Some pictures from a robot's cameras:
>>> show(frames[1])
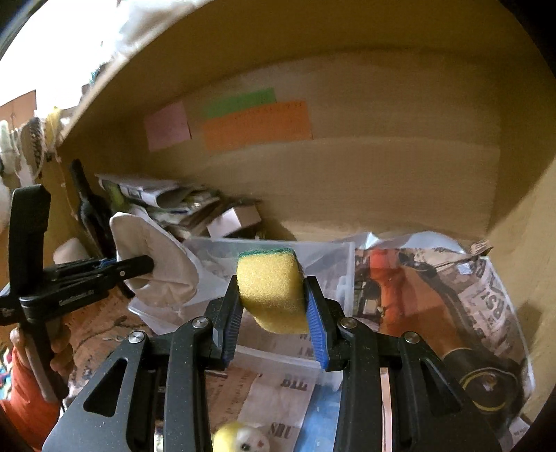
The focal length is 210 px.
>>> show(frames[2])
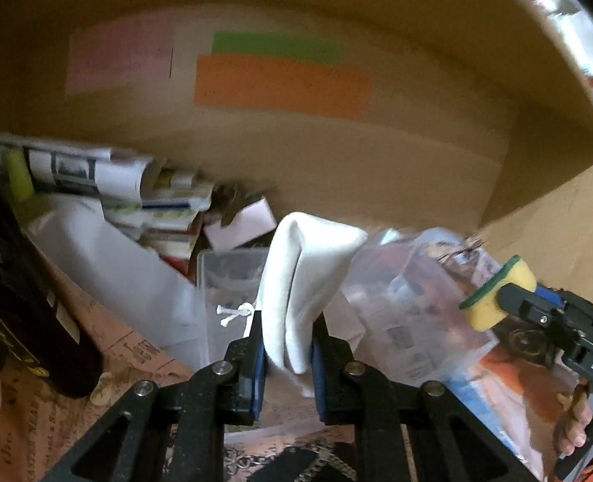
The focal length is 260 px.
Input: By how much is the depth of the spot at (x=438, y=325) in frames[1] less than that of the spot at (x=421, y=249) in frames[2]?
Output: 10.0 centimeters
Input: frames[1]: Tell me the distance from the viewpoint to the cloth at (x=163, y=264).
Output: 19.8 centimeters
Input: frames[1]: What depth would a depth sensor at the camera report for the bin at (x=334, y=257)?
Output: 27.3 centimeters
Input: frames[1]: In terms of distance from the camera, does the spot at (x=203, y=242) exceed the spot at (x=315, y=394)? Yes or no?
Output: yes
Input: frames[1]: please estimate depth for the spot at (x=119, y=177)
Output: 34.4 centimeters
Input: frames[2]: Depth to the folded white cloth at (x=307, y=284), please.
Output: 8.1 centimeters
